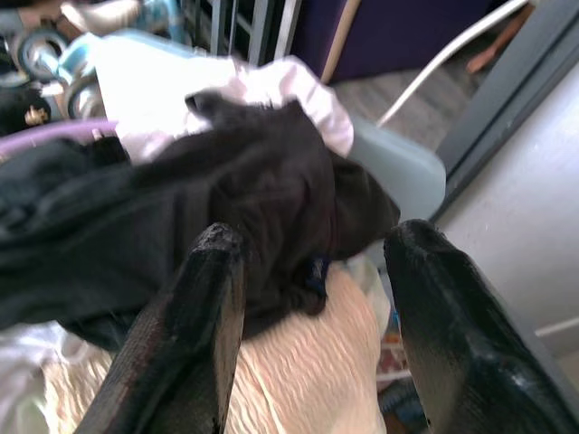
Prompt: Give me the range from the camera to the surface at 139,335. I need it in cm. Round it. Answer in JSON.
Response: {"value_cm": 6}

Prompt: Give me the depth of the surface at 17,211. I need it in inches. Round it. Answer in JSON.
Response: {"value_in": 7}

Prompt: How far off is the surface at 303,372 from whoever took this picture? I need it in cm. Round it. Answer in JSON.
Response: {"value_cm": 23}

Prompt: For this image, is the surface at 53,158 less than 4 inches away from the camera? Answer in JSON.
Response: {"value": false}

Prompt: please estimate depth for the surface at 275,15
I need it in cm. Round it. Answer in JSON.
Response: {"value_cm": 100}

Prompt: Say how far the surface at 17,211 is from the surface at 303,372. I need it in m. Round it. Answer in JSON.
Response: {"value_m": 0.18}

